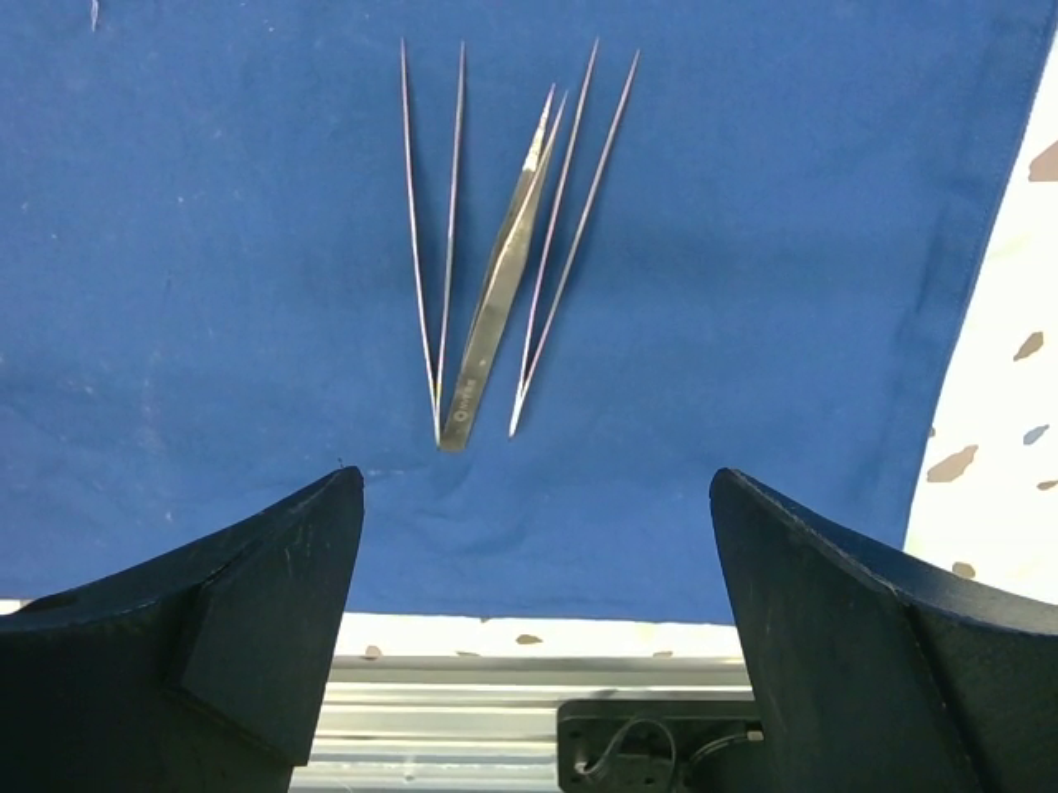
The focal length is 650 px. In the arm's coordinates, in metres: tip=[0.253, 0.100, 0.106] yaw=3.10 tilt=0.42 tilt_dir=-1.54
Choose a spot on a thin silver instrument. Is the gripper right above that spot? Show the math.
Thin silver instrument: pixel (592, 190)
Going straight down, the gripper lands at: (547, 348)
Error right in the image ≈ 0.014 m
Error up in the image ≈ 0.053 m
Image right, in the arm's axes = (cos(yaw), sin(yaw)) = (cos(3.10), sin(3.10)) = (-0.999, 0.042)
Image up, in the arm's axes = (-sin(yaw), cos(yaw)) = (-0.042, -0.999)
Move = error right * image right + error up * image up = 0.014 * (-0.999, 0.042) + 0.053 * (-0.042, -0.999) = (-0.016, -0.052) m
Goal = tip + move = (0.253, 0.100) + (-0.016, -0.052) = (0.237, 0.048) m
Distance to move = sqrt((-0.016)^2 + (-0.052)^2) = 0.054 m
Lined up (within 0.02 m)? 0.054 >= 0.02, so no
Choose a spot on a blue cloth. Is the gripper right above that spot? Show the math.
Blue cloth: pixel (210, 331)
Going straight down, the gripper lands at: (547, 348)
Error right in the image ≈ -0.118 m
Error up in the image ≈ 0.005 m
Image right, in the arm's axes = (cos(yaw), sin(yaw)) = (cos(3.10), sin(3.10)) = (-0.999, 0.042)
Image up, in the arm's axes = (-sin(yaw), cos(yaw)) = (-0.042, -0.999)
Move = error right * image right + error up * image up = -0.118 * (-0.999, 0.042) + 0.005 * (-0.042, -0.999) = (0.118, -0.010) m
Goal = tip + move = (0.253, 0.100) + (0.118, -0.010) = (0.371, 0.090) m
Distance to move = sqrt(0.118^2 + (-0.010)^2) = 0.118 m
Lined up (within 0.02 m)? 0.118 >= 0.02, so no
